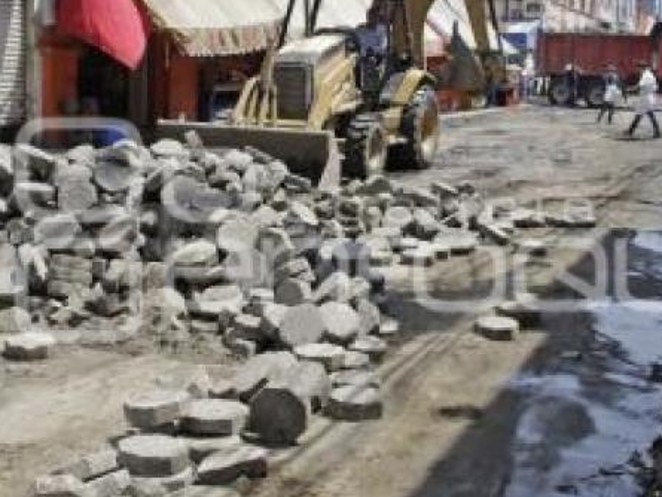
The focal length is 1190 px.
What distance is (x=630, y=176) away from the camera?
58.3 feet

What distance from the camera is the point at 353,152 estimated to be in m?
15.3

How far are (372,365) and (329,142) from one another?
689 cm

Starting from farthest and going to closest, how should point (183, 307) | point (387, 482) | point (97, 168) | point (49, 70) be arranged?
point (49, 70) > point (97, 168) > point (183, 307) > point (387, 482)

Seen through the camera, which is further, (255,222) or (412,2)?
(412,2)

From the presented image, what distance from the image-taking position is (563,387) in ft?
22.4

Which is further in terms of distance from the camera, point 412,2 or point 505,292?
point 412,2

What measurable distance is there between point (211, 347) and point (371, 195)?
17.4 ft

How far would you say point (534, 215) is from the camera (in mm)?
12905

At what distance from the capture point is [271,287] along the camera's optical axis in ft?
27.8

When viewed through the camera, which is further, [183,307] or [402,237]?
[402,237]

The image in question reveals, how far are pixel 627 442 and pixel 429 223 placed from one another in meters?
5.72

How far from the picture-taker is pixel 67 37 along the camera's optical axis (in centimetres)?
1743

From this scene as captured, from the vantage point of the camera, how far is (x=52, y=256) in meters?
8.67

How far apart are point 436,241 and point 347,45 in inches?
231

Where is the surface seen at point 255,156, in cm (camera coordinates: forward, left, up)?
(1221, 78, 94)

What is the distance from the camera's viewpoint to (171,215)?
9.43 meters

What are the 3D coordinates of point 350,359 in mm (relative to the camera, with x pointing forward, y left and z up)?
(7029, -114, -655)

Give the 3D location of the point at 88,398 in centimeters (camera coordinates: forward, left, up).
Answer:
(649, 133, -82)

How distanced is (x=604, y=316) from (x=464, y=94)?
11.3 m

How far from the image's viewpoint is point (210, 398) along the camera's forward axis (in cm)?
601

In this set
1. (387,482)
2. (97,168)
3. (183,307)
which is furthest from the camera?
(97,168)

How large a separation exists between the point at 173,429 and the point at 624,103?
36.5m
